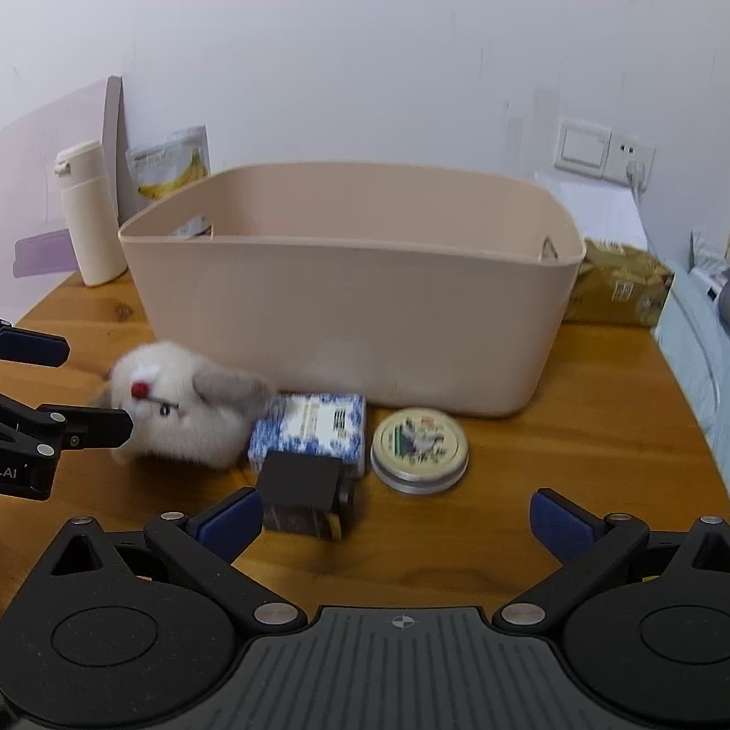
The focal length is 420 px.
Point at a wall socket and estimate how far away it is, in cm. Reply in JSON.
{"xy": [625, 148], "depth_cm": 52.8}
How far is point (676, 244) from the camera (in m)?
0.62
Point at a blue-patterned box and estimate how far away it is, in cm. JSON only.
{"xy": [326, 424], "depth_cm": 23.3}
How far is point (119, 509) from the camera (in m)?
0.20
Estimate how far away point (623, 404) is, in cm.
28.9
